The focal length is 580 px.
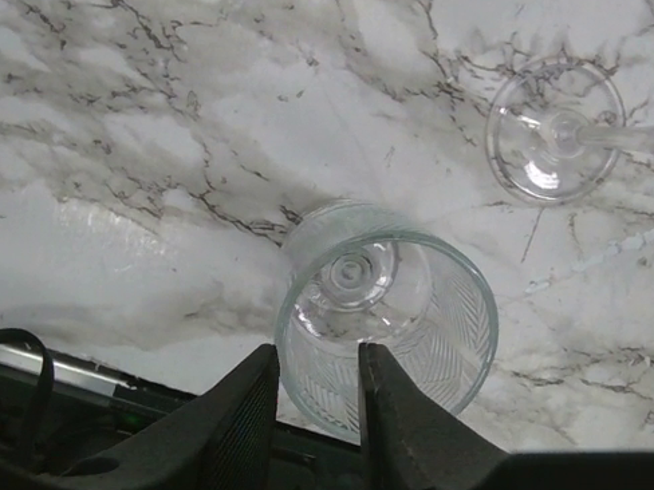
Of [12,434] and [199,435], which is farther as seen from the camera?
[12,434]

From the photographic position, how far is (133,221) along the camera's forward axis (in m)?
0.266

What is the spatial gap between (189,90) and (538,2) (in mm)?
160

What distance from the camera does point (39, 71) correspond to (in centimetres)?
24.9

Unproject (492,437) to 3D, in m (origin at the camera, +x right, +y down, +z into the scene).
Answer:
(0.091, 0.106, 0.310)

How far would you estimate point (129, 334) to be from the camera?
277 mm

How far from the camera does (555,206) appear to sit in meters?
0.285

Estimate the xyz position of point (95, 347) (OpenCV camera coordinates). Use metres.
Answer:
(-0.110, 0.049, 0.277)

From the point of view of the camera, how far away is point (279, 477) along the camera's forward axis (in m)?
0.296

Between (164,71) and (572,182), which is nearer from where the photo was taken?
(164,71)

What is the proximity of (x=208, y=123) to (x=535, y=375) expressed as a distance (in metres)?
0.210

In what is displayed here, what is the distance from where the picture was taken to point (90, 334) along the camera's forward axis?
0.275 metres

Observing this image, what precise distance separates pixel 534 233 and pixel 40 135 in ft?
0.761

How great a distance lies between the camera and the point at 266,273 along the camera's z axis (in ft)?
0.911

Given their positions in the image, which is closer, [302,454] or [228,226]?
[228,226]

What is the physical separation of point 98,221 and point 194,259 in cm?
4.5

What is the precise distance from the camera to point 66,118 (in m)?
0.254

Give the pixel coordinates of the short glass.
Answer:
[382,315]
